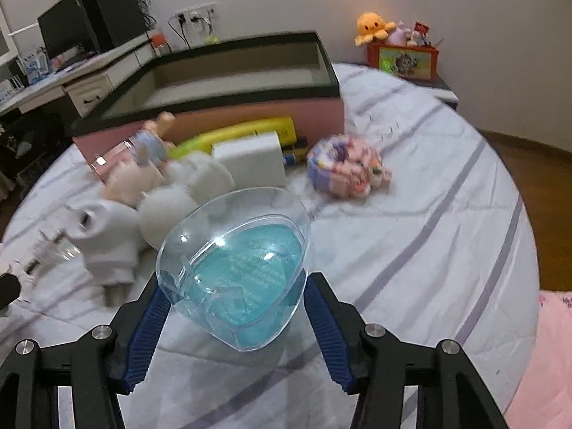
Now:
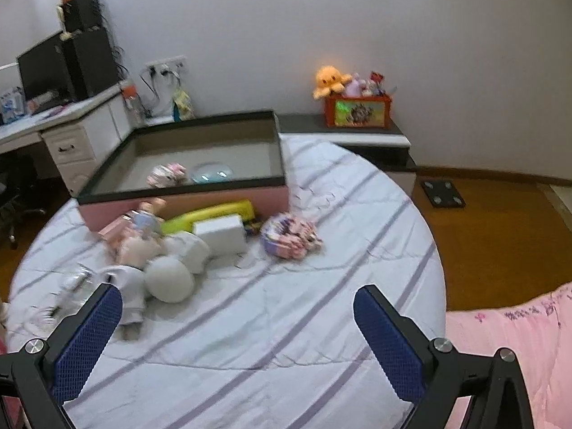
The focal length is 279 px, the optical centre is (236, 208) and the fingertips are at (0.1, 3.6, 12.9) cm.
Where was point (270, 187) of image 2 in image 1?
[318, 99]
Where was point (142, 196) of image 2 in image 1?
[148, 117]
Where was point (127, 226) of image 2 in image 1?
[126, 153]
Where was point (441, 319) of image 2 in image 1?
[536, 294]
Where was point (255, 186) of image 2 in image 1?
[297, 97]
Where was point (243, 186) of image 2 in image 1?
[281, 97]
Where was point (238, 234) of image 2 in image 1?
[275, 160]
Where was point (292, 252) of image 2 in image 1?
[352, 188]
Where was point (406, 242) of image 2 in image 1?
[492, 188]
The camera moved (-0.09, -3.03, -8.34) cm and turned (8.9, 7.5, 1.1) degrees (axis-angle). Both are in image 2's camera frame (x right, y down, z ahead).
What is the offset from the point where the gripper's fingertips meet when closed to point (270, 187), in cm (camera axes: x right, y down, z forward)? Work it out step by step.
Match in image 1: (318, 99)
Lens distortion: too large to triangulate
Estimated depth ≈ 30.1 cm
Right of the camera = (x - centre x) · depth / focal length = (270 - 236) · 30.1 / 279 = 3.7 cm
Down from the camera = (y - centre y) · depth / focal length = (187 - 208) · 30.1 / 279 = -2.3 cm
From the fingertips = (right, down, depth) - fingertips = (3.7, -2.3, 30.1) - (0.1, 3.6, 12.9) = (3.6, -5.9, 17.2) cm
Is that point where the fingertips would close? no
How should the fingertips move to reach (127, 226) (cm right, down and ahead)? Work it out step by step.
Match in image 1: (126, 153)
Lens distortion: small
With the camera's turn undone = (126, 153) rotated by (-8.9, -7.5, -1.1) degrees = (83, 198)
Shift in x = 83 - 127 = -44 px
Pixels from centre = 83 - 236 = -153 px
Depth = (focal length · move right - pixels from centre · move ahead) / shift = (279 · (-0.09) - (-153) · (-8.34)) / (-44) = (-25.11 - 1276.02) / (-44) = -1301.13 / (-44) = 29.6 cm
Right of the camera ≈ -12.2 cm
Down from the camera ≈ 2.0 cm
From the fingertips = (right, down, depth) - fingertips = (-12.2, 2.0, 29.6) - (0.1, 3.6, 12.9) = (-12.3, -1.6, 16.7) cm
Is that point where the fingertips would close? no
